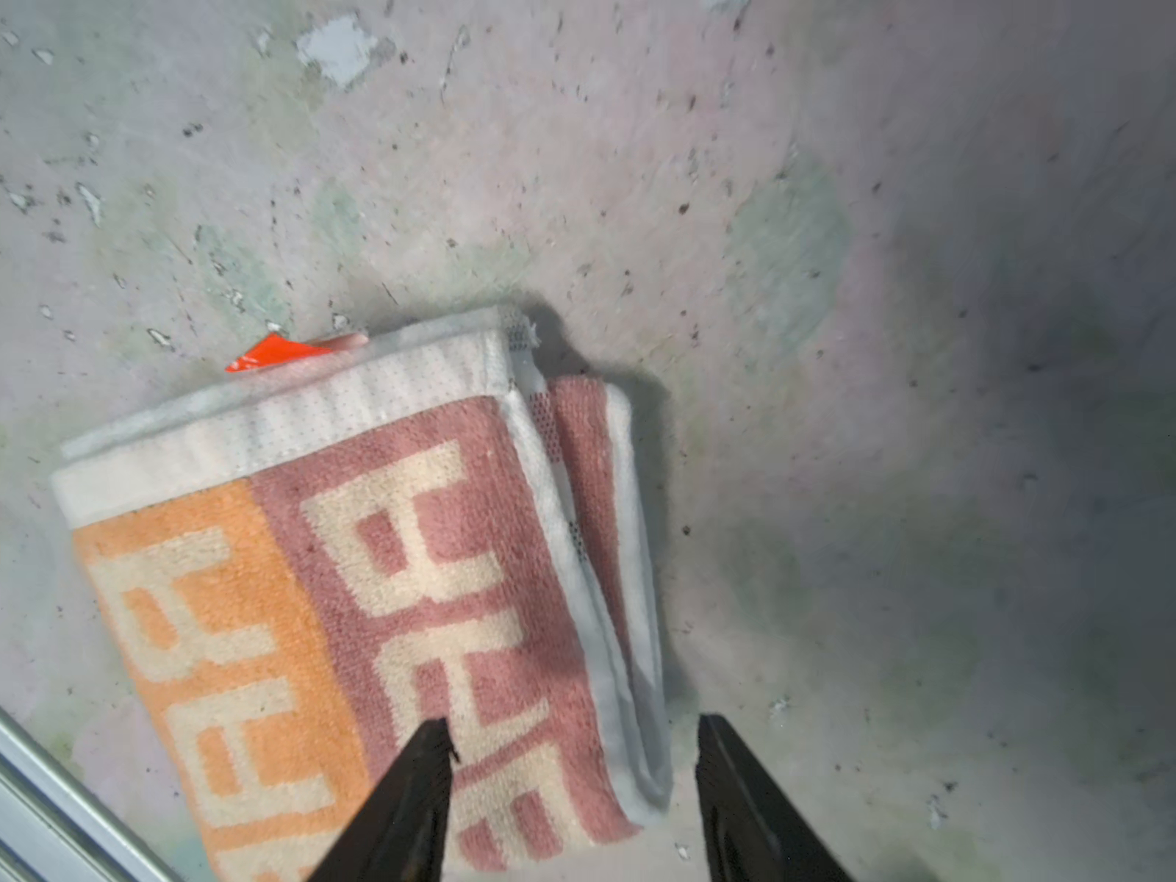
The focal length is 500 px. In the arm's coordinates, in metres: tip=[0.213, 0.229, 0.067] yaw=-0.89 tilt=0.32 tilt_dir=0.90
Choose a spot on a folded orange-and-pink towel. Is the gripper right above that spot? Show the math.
Folded orange-and-pink towel: at (382, 596)
Spot straight below the gripper: (571, 651)
Gap right in the image ≈ -0.049 m
Gap up in the image ≈ 0.011 m
Image right, in the arm's axes = (cos(yaw), sin(yaw)) = (cos(-0.89), sin(-0.89)) = (0.629, -0.777)
Image up, in the arm's axes = (-sin(yaw), cos(yaw)) = (0.777, 0.629)
Move = gap right × image right + gap up × image up = -0.049 × (0.629, -0.777) + 0.011 × (0.777, 0.629) = (-0.022, 0.045) m
Goal = tip + move = (0.213, 0.229) + (-0.022, 0.045) = (0.191, 0.274) m
Distance to move = √((-0.022)² + 0.045²) = 0.050 m
Lined up (within 0.02 m)? 0.050 ≥ 0.02, so no
